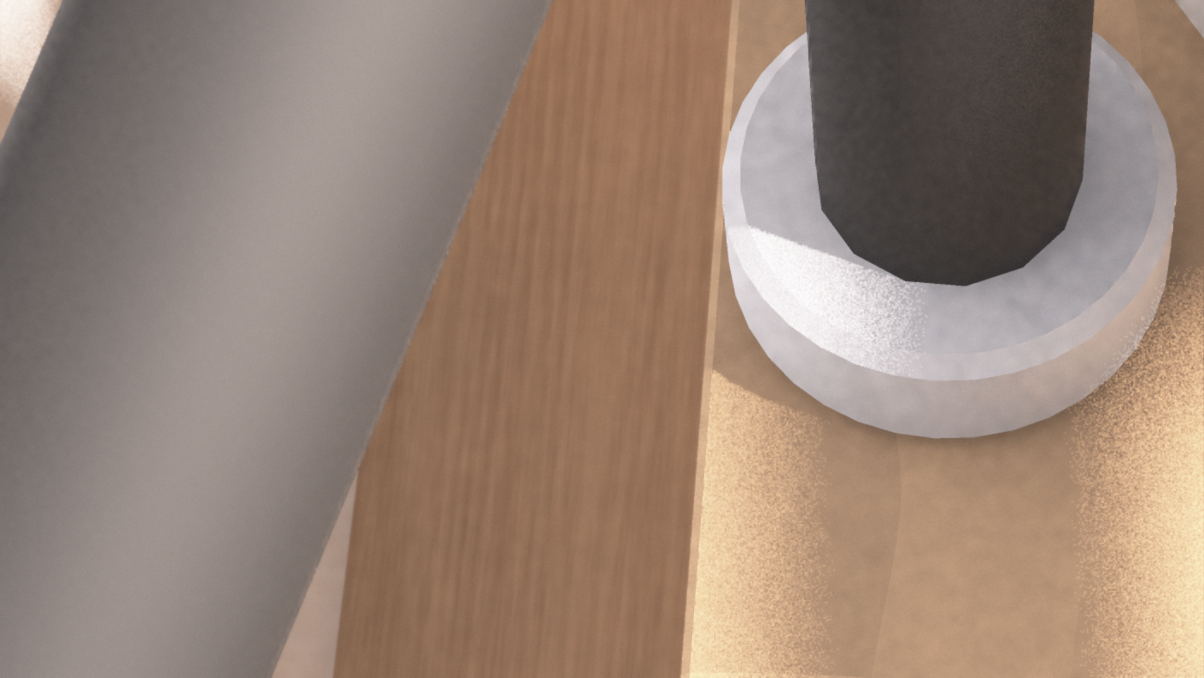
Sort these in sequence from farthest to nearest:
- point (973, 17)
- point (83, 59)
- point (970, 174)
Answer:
1. point (970, 174)
2. point (973, 17)
3. point (83, 59)

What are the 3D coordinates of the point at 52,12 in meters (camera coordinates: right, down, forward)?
(-0.182, -0.108, 1.216)

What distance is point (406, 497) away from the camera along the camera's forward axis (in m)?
1.807

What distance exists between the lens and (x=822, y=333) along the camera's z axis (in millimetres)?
758

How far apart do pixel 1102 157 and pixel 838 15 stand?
0.106 m

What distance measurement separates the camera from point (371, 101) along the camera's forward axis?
0.433 m

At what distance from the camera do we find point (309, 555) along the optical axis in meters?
0.444

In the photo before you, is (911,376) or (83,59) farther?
(911,376)

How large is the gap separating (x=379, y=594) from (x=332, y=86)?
1.364 meters

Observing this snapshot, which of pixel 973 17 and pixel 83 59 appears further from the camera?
pixel 973 17

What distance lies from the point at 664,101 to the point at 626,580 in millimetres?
270

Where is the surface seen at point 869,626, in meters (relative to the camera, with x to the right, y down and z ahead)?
(0.055, 0.060, 0.763)

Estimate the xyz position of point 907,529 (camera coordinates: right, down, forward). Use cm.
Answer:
(6.4, 4.0, 77.2)

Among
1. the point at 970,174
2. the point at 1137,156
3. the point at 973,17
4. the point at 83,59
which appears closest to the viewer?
the point at 83,59

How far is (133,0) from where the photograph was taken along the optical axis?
1.430 ft

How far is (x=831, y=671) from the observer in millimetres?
759

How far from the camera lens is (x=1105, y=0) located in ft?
2.717

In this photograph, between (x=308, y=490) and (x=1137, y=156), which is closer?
(x=308, y=490)

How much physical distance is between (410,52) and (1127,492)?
0.368 m

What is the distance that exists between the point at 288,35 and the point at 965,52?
0.881 ft

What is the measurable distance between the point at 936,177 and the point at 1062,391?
2.85 inches

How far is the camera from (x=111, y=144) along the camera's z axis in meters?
0.430

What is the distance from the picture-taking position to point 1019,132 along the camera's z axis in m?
0.710
